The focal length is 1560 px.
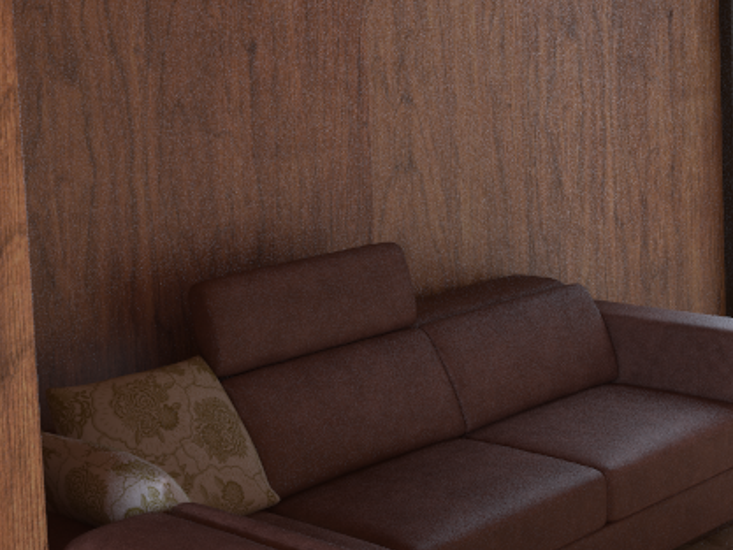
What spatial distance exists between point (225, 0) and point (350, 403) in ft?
3.17

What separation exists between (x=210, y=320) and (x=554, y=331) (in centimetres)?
107

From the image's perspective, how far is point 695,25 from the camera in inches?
197

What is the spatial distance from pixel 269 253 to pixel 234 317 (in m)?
0.40

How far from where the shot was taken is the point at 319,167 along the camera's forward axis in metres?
3.85

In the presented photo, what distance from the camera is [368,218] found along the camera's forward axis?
3.99m

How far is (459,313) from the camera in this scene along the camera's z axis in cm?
397

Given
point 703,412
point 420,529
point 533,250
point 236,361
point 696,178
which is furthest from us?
point 696,178

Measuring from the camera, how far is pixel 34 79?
323cm

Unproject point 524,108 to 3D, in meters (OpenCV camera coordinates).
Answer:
(0.45, -0.47, 4.41)

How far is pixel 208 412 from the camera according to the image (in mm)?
3234

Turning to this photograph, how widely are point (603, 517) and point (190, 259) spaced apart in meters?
1.09

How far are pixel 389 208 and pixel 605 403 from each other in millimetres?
736

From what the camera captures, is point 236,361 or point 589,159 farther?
point 589,159

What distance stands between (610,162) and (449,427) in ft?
4.46

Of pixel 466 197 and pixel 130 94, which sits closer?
pixel 130 94

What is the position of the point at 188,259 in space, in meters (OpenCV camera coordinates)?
(-0.41, -0.04, 3.58)

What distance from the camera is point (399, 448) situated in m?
3.58

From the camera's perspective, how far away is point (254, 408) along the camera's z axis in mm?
3351

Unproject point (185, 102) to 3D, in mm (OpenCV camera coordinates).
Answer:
(-413, -392, 3528)

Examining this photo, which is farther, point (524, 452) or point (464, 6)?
point (464, 6)

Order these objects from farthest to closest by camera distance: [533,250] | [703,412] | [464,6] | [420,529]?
[533,250]
[464,6]
[703,412]
[420,529]

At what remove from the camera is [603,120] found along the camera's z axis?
468 centimetres
